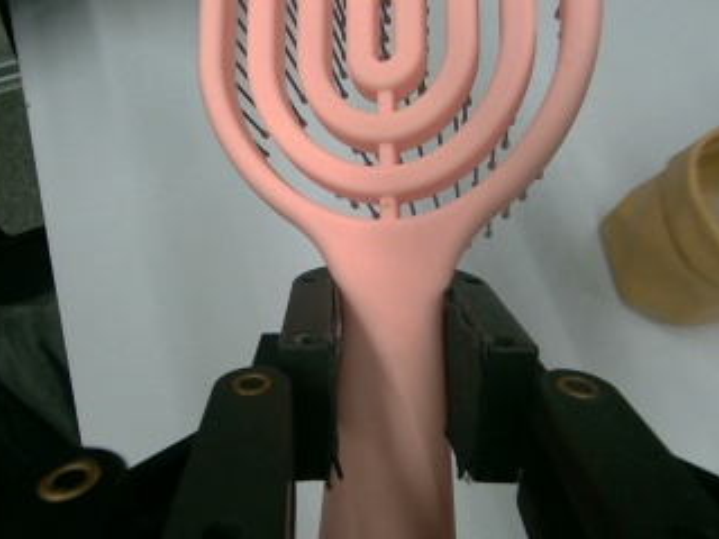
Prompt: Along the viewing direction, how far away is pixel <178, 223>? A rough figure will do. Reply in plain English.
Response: Maybe 259 millimetres.

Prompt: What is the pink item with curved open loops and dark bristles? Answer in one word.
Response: Hairbrush

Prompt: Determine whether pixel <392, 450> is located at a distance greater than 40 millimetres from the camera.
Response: Yes.

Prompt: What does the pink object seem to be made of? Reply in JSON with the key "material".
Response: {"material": "plastic"}

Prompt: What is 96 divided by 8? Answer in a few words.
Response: It is 12

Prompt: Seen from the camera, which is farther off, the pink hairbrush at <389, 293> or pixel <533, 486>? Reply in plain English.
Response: The pink hairbrush at <389, 293> is further away.

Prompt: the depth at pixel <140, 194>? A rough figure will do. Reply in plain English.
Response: Its depth is about 264 millimetres.

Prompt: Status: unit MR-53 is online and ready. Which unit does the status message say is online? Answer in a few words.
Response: Unit MR-53

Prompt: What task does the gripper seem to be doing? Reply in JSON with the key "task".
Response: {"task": "gripping a hairbrush by its handle"}

